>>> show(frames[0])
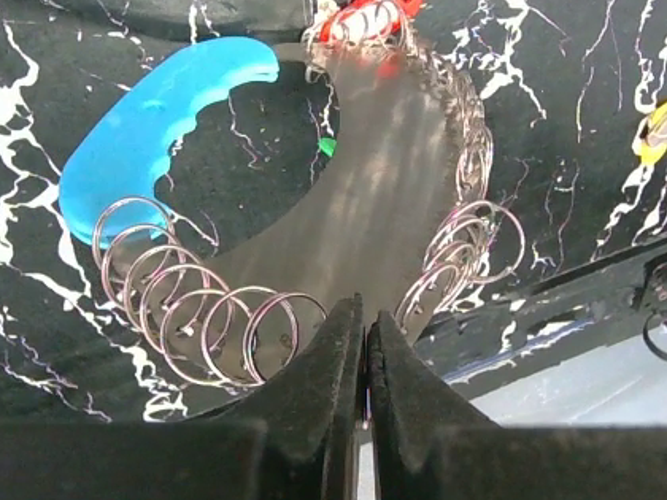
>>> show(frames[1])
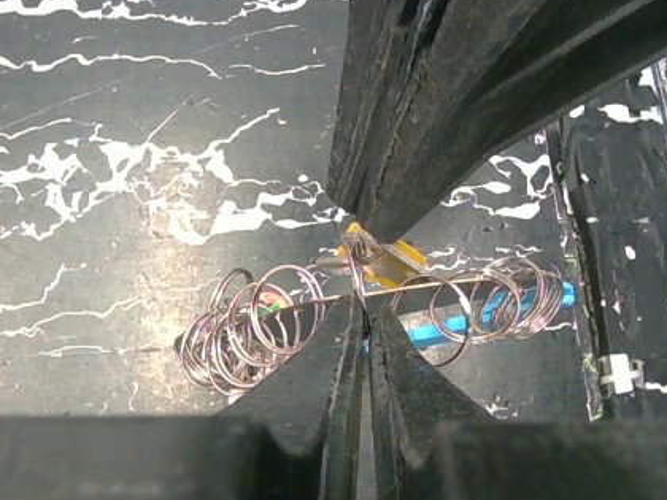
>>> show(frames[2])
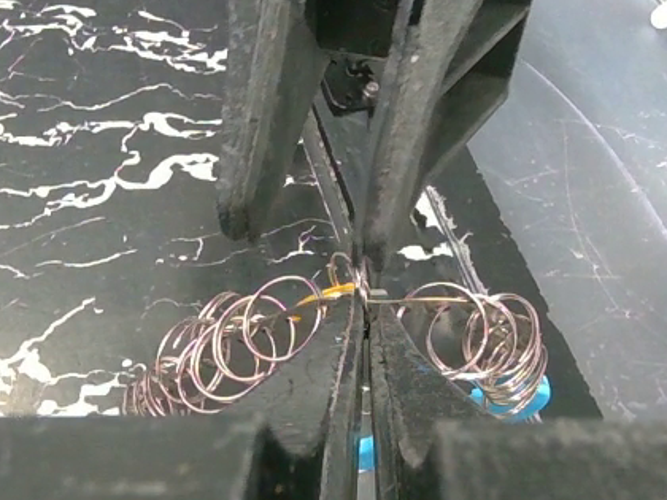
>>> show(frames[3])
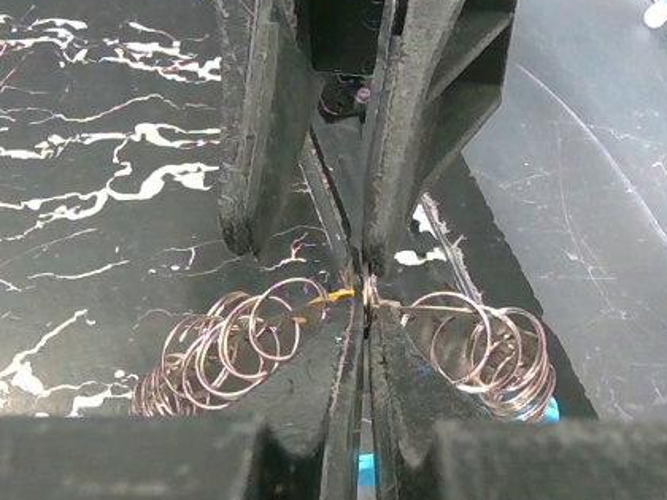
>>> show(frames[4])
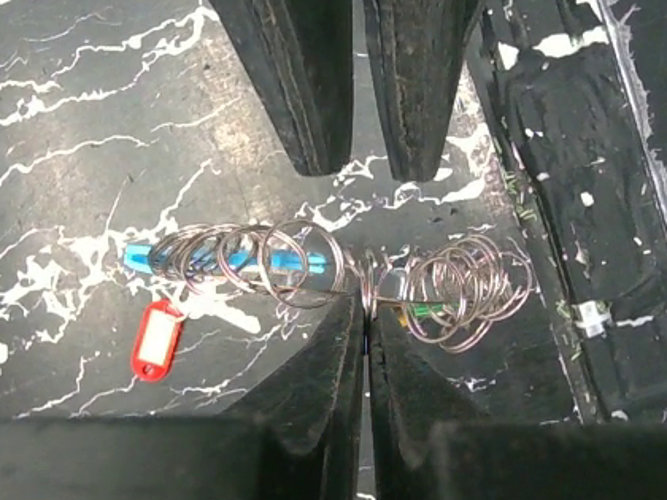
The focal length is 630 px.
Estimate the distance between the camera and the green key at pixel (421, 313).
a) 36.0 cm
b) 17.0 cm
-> a) 36.0 cm
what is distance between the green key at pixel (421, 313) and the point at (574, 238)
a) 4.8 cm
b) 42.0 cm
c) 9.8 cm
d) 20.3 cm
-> c) 9.8 cm
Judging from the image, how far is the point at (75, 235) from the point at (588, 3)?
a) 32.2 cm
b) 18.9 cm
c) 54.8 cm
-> a) 32.2 cm
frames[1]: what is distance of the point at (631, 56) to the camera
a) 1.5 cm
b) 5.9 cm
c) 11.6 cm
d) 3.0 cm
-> c) 11.6 cm
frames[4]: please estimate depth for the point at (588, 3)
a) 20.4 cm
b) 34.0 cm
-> b) 34.0 cm
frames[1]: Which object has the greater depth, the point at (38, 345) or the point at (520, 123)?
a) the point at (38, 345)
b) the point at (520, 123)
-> a) the point at (38, 345)
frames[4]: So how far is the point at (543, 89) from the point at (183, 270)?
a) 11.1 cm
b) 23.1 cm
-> b) 23.1 cm
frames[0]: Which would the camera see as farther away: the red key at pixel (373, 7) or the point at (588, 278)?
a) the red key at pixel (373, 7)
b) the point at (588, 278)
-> b) the point at (588, 278)
